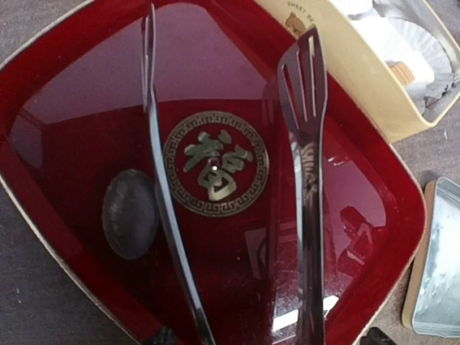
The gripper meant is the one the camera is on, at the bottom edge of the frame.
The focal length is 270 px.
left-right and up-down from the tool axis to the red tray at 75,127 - 3.9 inches to the left and 3.0 inches up
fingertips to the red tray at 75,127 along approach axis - 2.1 inches
